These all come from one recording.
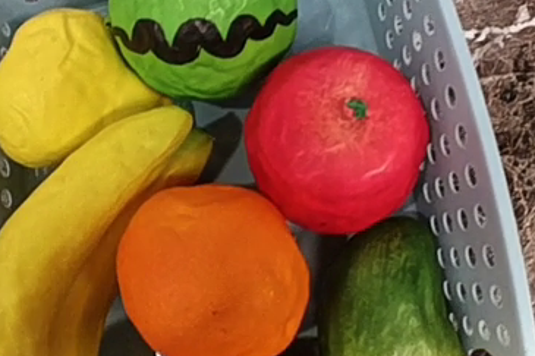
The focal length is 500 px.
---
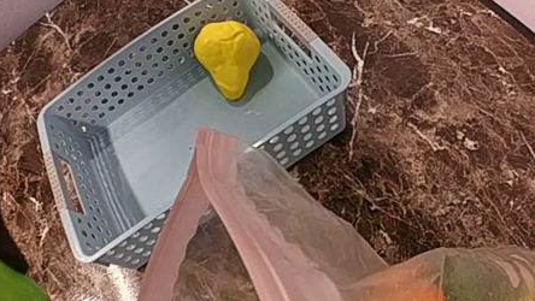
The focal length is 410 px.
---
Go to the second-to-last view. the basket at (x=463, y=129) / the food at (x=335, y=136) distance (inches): 1.9
